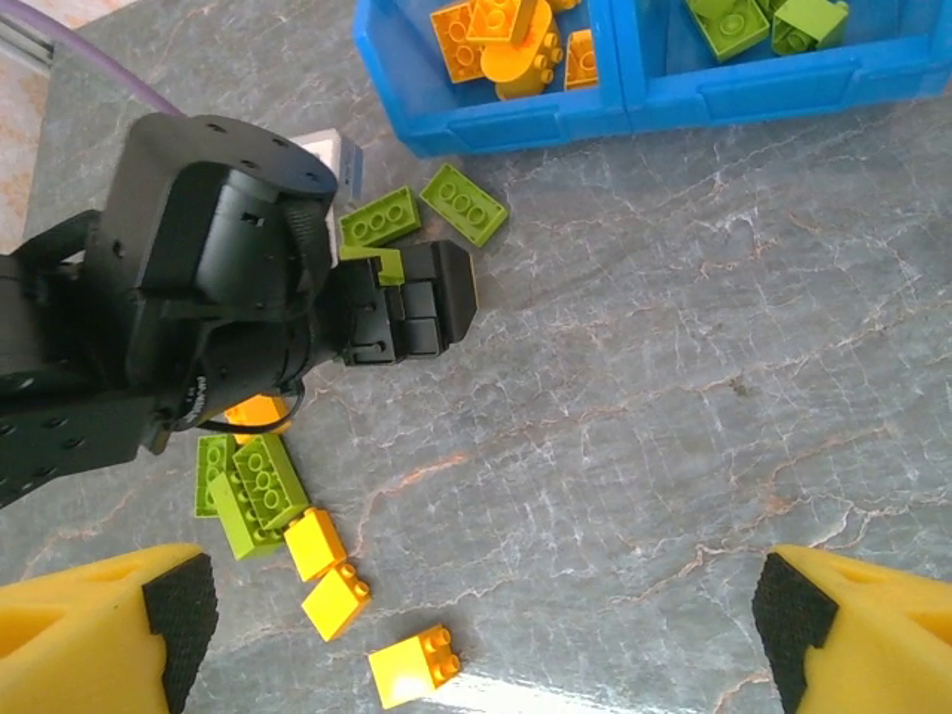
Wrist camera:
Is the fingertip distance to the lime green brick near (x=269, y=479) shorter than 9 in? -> no
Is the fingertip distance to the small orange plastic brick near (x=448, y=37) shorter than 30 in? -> yes
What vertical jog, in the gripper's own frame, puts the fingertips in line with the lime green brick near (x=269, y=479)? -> 7.7 in down
